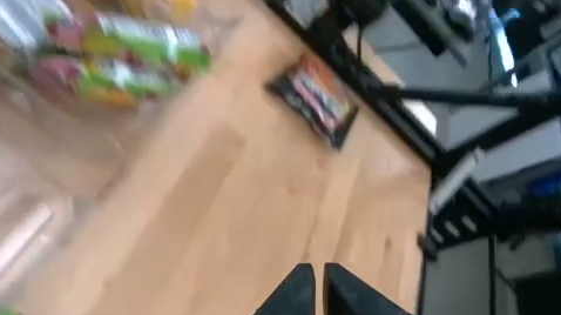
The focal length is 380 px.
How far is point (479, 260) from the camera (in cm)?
241.8
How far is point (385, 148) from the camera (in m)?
0.730
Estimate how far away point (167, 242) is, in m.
0.395
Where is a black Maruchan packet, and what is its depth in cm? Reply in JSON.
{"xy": [309, 87], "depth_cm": 61.7}
